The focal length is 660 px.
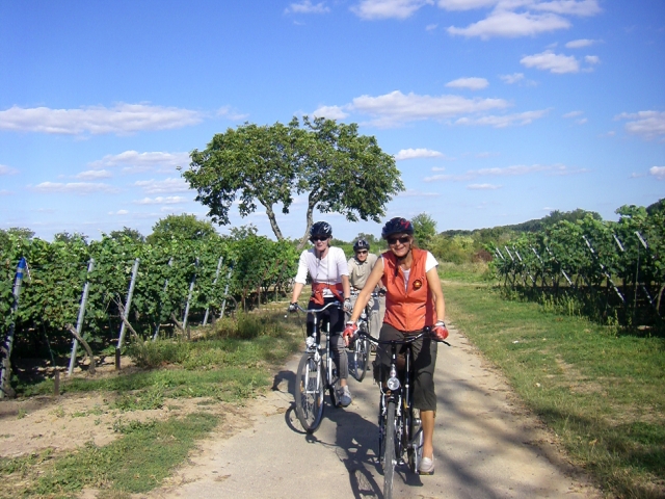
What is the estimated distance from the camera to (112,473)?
5.18 metres

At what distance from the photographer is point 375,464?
18.7 feet

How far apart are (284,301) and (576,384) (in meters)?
16.8

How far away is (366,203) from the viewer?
143 feet

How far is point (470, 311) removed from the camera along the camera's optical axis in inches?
784

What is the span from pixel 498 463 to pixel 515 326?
405 inches

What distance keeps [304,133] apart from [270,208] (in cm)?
540

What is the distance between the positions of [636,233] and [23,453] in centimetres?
1248

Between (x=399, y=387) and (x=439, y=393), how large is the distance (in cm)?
396

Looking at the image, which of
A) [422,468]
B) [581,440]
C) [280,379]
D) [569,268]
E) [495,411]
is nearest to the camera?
[422,468]

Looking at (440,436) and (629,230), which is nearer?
(440,436)

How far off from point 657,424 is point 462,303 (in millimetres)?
16249

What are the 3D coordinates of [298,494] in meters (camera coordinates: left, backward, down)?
(0.26, -5.00, 1.86)

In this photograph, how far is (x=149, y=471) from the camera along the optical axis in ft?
17.4

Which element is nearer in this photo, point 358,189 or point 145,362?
point 145,362

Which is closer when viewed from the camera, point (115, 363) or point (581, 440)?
point (581, 440)

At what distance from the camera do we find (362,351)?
31.4 feet

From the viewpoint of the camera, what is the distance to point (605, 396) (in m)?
7.99

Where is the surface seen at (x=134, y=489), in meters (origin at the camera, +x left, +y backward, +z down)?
(1.47, -4.91, 1.78)

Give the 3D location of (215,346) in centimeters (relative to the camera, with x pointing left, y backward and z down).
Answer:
(204, -1152, 170)

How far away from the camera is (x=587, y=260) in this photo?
17750mm

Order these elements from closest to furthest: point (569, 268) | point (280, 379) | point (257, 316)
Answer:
point (280, 379) < point (257, 316) < point (569, 268)

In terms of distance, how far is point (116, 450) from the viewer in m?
5.72
